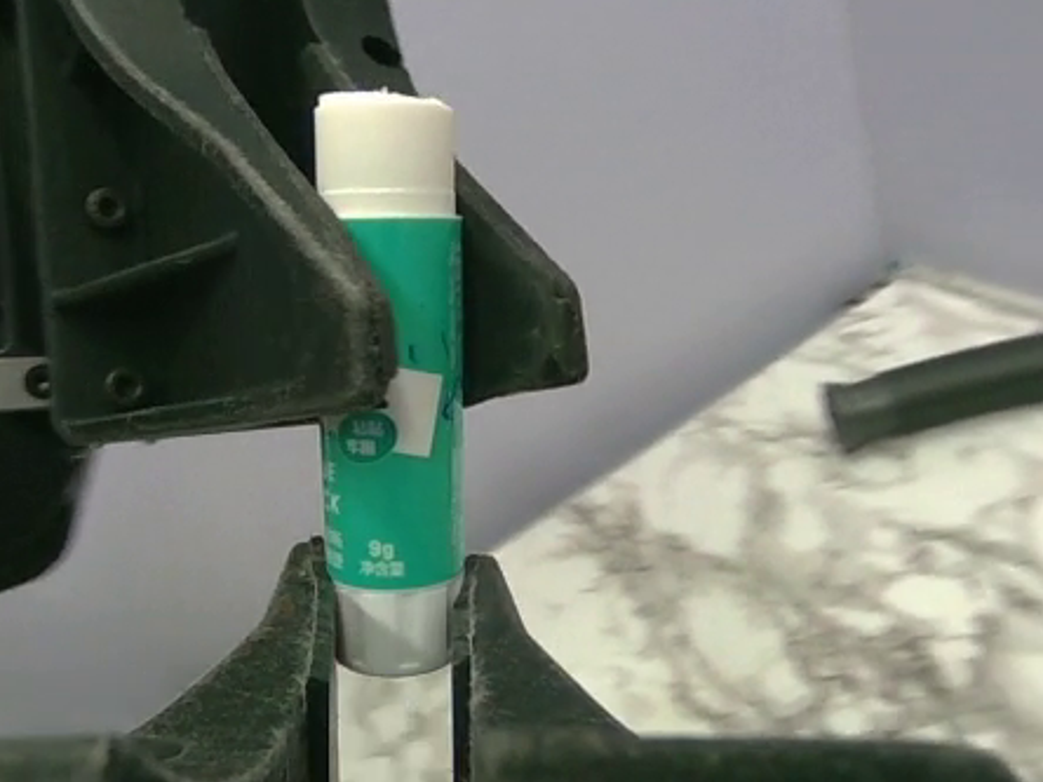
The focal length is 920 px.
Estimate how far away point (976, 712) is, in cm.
49.4
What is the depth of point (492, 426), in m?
0.759
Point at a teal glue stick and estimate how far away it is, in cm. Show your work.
Pixel: (386, 144)
Endpoints: (385, 94), (398, 674)
Span in pixels = √((398 - 385)² + (674 - 94)²) = 580 px
Real span ≈ 7.2 cm
Depth = focal length × real span / span in pixels = 920 × 7.2 / 580 = 11.4 cm
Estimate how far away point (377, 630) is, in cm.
11.9
